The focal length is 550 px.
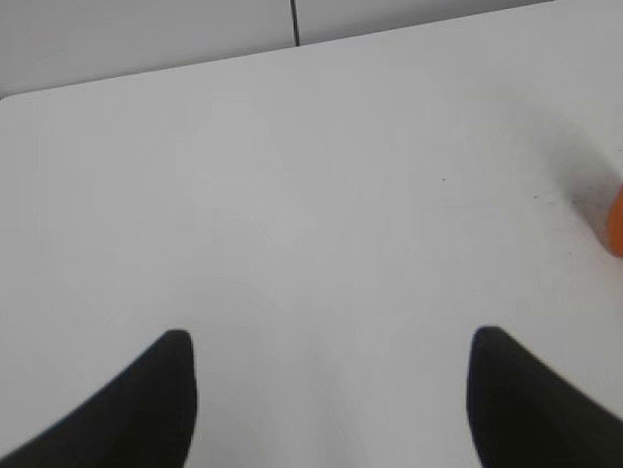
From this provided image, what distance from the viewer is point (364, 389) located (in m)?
0.375

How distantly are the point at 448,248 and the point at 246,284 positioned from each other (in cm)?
16.7

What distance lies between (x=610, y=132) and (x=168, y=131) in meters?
0.446

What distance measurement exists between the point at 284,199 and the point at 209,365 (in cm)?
17.1

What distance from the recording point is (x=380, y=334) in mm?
402

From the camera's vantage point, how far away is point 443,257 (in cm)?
44.4

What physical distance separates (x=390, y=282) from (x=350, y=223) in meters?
0.070

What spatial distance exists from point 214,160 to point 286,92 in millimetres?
131

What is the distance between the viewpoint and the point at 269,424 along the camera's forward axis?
1.195 feet

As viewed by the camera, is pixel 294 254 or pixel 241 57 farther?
pixel 241 57

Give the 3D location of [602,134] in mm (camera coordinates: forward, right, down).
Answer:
(526, 280, -96)

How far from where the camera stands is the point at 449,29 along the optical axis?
67.8cm

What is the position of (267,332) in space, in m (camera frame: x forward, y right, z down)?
(0.411, -0.033, 0.072)

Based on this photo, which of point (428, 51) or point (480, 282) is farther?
point (428, 51)

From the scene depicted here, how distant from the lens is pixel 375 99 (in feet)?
1.951

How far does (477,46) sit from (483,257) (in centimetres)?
32.3

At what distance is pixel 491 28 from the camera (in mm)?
670

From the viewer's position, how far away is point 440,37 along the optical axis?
66.8 centimetres

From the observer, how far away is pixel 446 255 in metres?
0.445

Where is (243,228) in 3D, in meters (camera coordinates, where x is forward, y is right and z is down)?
(0.483, -0.059, -0.005)
